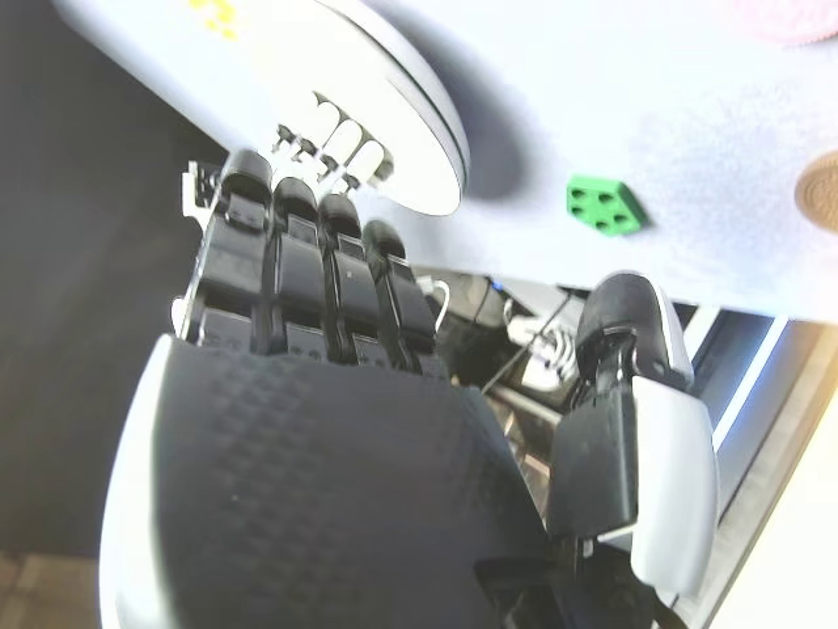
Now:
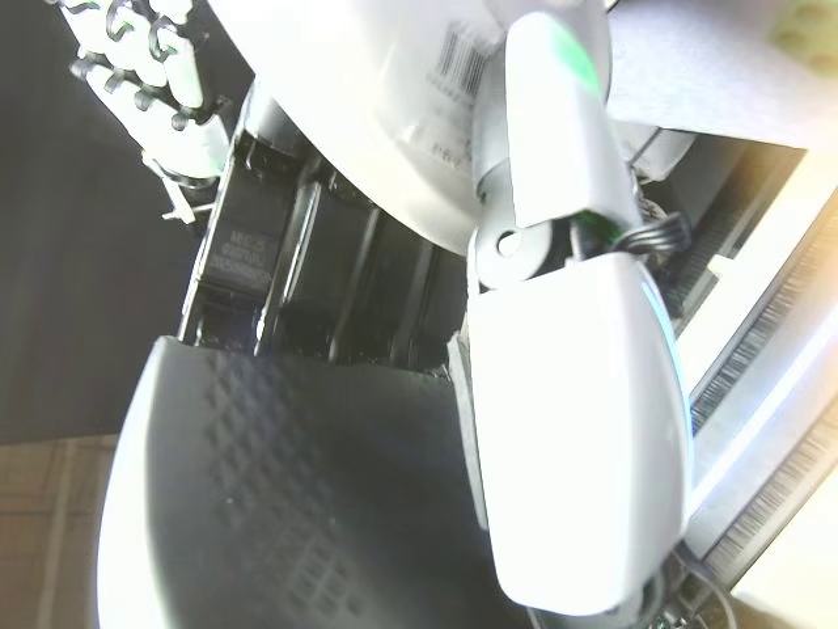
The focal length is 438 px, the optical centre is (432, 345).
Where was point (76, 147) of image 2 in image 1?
[100, 263]
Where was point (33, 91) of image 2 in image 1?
[81, 217]
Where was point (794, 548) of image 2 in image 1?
out of view
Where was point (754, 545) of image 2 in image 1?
out of view
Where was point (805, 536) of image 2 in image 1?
out of view
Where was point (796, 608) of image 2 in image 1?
out of view
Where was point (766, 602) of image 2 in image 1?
out of view
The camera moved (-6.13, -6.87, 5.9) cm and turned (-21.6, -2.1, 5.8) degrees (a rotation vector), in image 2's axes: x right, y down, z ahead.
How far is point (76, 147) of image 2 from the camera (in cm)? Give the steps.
In image 1: (100, 263)
Lens distortion: too large to triangulate
Estimated depth ≈ 65.2 cm
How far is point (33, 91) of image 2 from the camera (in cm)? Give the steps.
In image 1: (81, 217)
Lens distortion: too large to triangulate
Estimated depth ≈ 57.9 cm
